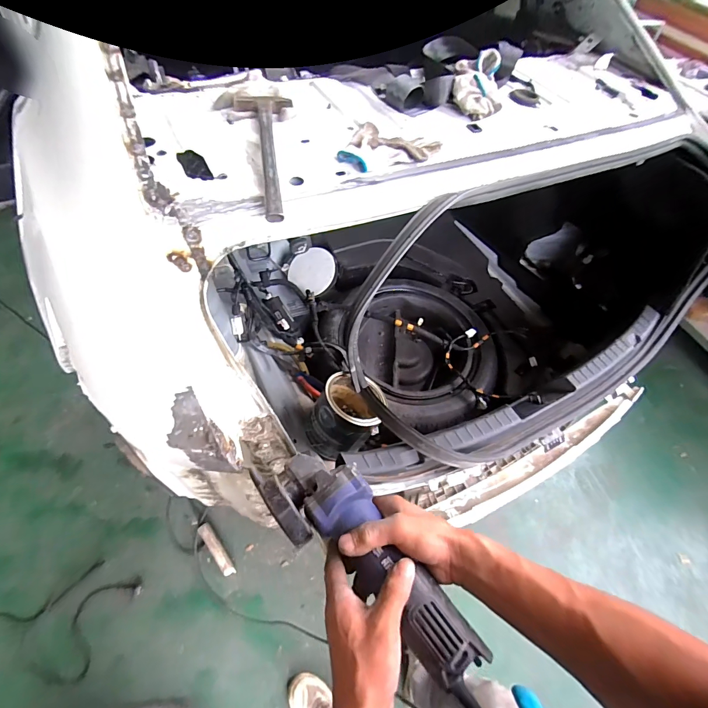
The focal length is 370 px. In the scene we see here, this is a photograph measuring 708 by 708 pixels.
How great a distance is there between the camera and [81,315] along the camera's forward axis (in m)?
0.497

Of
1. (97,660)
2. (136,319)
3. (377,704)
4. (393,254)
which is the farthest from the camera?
(97,660)

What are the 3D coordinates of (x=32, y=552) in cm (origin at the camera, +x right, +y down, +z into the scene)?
(-101.7, 62.9, 118.0)

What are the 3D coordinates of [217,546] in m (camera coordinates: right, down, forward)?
(-0.440, 0.621, 1.203)

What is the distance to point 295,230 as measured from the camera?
53.7 centimetres

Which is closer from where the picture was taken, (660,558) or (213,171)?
(213,171)

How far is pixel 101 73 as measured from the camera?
52.3cm

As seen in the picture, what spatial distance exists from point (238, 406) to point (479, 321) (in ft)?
3.189

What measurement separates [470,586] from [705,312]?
2.472 meters

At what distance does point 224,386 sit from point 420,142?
519mm

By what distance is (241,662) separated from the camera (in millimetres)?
1079

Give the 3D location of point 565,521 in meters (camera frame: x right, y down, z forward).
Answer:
(0.794, 0.628, 1.400)

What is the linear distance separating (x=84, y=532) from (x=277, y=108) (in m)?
1.365

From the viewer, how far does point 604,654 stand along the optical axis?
0.981ft

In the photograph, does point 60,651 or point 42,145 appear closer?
point 42,145

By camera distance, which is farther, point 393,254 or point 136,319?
point 393,254

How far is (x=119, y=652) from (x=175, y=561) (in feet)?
0.813

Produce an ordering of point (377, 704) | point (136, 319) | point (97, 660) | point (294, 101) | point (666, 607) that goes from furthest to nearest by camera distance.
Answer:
point (666, 607)
point (97, 660)
point (294, 101)
point (136, 319)
point (377, 704)

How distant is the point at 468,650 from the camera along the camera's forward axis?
34.0cm

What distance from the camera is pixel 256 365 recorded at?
1044mm

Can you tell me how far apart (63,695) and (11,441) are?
0.899 meters

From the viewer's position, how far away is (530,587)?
0.334 meters

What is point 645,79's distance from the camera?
1033mm
